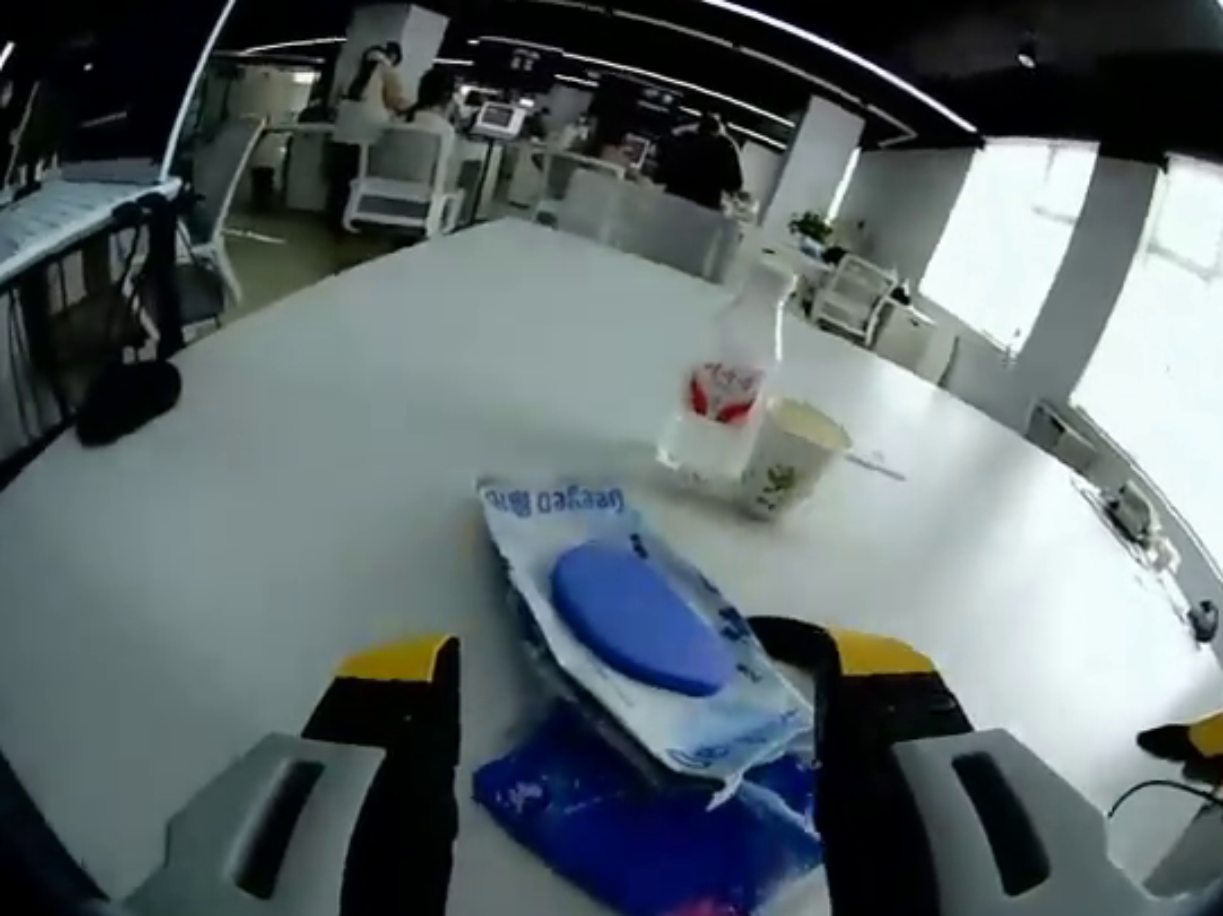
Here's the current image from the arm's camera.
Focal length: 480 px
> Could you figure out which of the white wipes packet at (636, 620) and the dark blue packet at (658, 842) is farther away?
The white wipes packet is the more distant one.
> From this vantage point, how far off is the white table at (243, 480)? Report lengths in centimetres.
Maybe 21.6 centimetres.
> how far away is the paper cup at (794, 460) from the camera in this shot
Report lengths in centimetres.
Roughly 32.4 centimetres.
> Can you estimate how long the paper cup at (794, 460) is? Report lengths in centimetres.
Probably 9.7 centimetres.
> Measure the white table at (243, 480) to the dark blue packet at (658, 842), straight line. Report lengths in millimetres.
Just about 291 millimetres.
